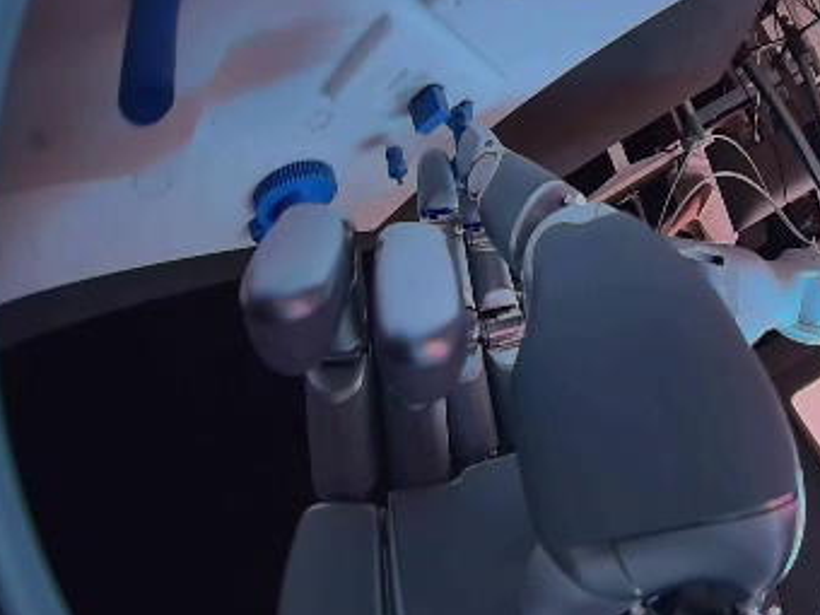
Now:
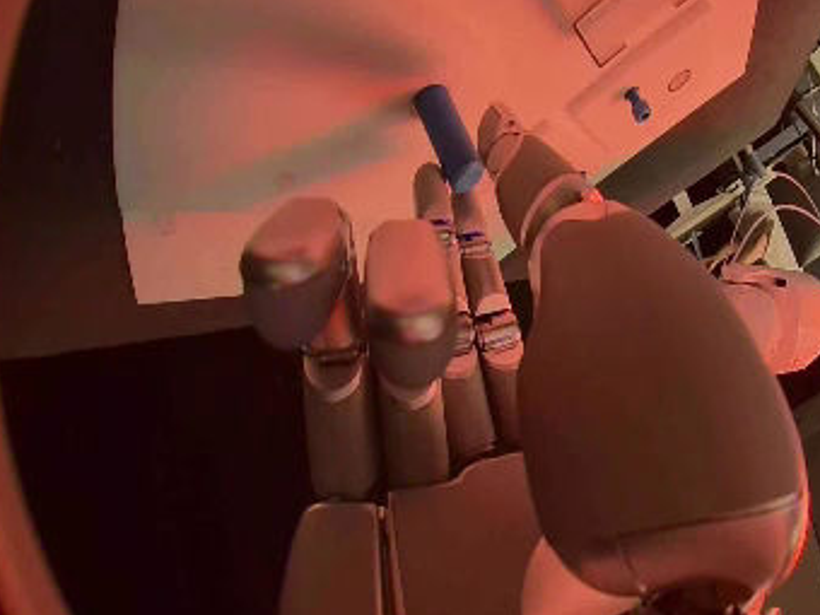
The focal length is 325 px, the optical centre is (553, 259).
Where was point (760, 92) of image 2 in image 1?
[706, 36]
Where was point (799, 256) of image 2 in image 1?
[735, 221]
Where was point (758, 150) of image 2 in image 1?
[699, 111]
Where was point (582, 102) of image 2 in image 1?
out of view
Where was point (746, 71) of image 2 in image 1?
out of view
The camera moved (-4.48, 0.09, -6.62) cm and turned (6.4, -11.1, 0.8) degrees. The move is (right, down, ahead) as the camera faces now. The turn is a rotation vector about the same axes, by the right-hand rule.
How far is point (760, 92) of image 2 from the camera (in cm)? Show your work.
Same point in image 1: (706, 36)
Lens distortion: too large to triangulate
Depth by eye ≈ 38.1 cm
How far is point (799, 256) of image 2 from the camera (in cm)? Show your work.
Same point in image 1: (735, 221)
Lens distortion: too large to triangulate
Depth by eye ≈ 132.0 cm
